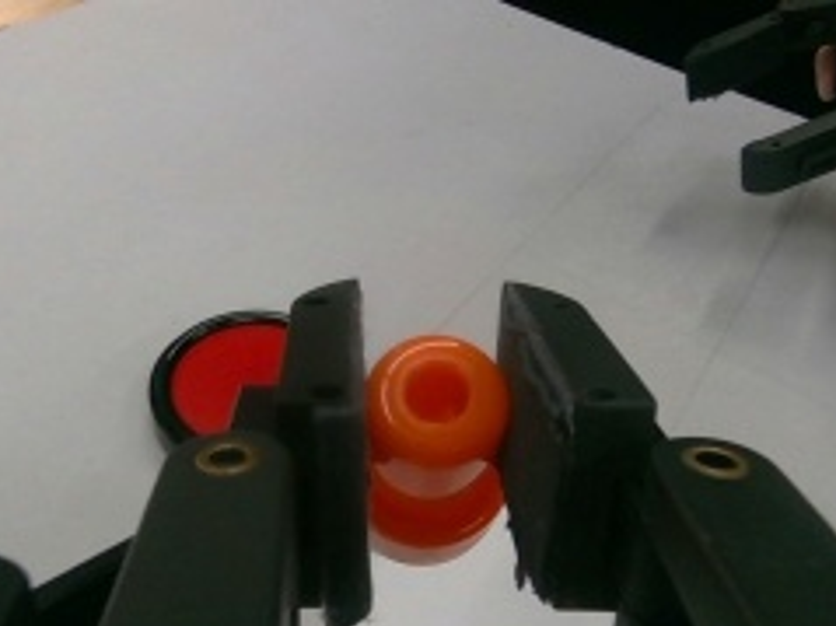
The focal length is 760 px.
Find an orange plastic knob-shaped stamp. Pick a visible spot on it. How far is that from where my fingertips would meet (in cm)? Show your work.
Where the fingertips would meet: at (411, 387), depth ≈ 10.8 cm
Orange plastic knob-shaped stamp: at (435, 386), depth ≈ 10.6 cm
Forward = object depth − fingertip depth = 10.6 − 10.8 = -0.2 cm
Right of the fingertips ≈ 0.3 cm
Down from the fingertips ≈ 0.0 cm
Total distance = √(forward² + right² + down²) = √((-0.2)² + 0.3² + 0.0²) = 0.4 cm
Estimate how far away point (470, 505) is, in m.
0.11
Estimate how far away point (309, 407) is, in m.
0.08
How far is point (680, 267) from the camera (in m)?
0.34
